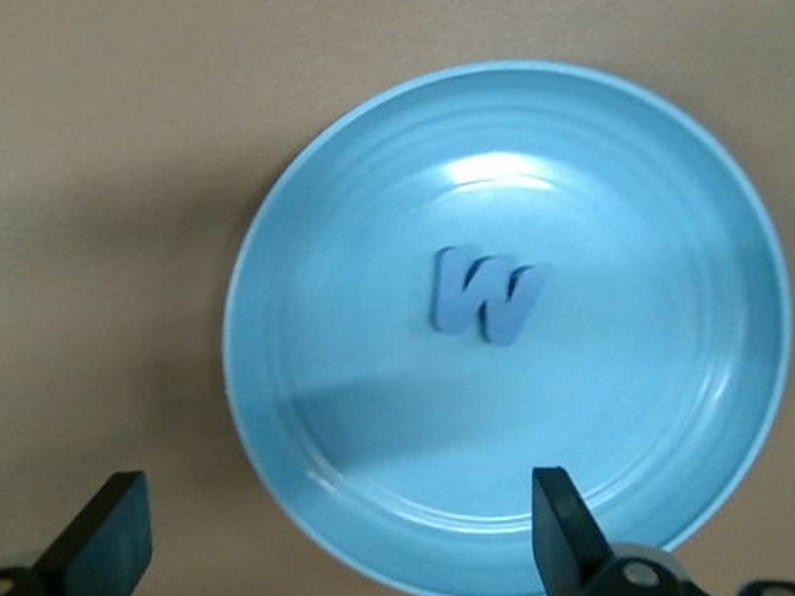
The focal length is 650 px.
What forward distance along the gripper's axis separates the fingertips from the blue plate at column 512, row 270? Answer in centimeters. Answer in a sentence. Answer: The forward offset of the blue plate at column 512, row 270 from the gripper's fingertips along the approach axis is 8.2 centimeters.
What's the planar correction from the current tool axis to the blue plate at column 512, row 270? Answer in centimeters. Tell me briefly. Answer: You'd move 5.9 centimeters to the right and 3.9 centimeters up.
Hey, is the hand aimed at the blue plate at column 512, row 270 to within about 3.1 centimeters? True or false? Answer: False.
